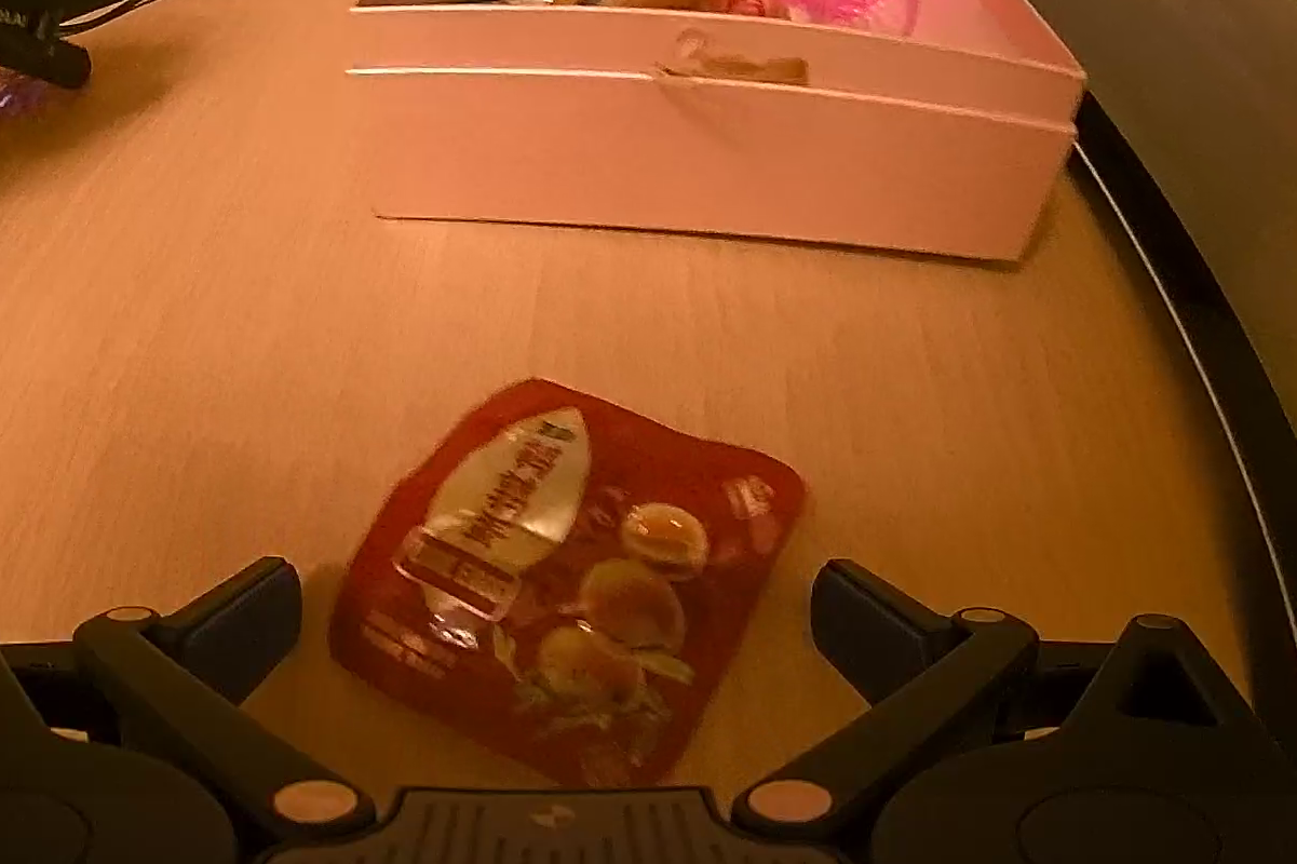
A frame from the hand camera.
Looking at the picture, would you say the pink box at (935, 140) is left or right of the snack packet at (557, 589)?
(a) left
(b) right
-> (b) right
Given the snack packet at (557, 589), is the pink box at (935, 140) down or up from it in the picture?
(a) up
(b) down
-> (a) up
Is the snack packet at (557, 589) narrow enough to fit between gripper fingers that open to 20 centimetres?
(a) No
(b) Yes
-> (b) Yes
